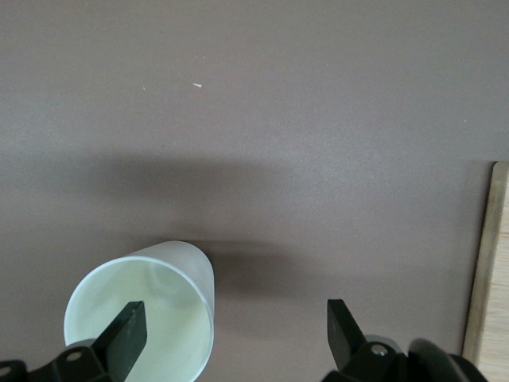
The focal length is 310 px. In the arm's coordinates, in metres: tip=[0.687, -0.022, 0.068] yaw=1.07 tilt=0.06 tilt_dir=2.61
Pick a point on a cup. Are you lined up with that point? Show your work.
Cup: at (183, 316)
Where the gripper would land: (241, 265)
Error right in the picture ≈ -0.042 m
Error up in the picture ≈ -0.033 m
Picture right, in the arm's axes = (cos(yaw), sin(yaw)) = (cos(1.07), sin(1.07)) = (0.480, 0.877)
Picture up, in the arm's axes = (-sin(yaw), cos(yaw)) = (-0.877, 0.480)
Move = error right × picture right + error up × picture up = -0.042 × (0.480, 0.877) + (-0.033) × (-0.877, 0.480) = (0.009, -0.053) m
Target = tip + move = (0.687, -0.022) + (0.009, -0.053) = (0.696, -0.075) m
Length of the move = √(0.009² + (-0.053)²) = 0.054 m
Lined up (within 0.02 m)? 0.054 ≥ 0.02, so no
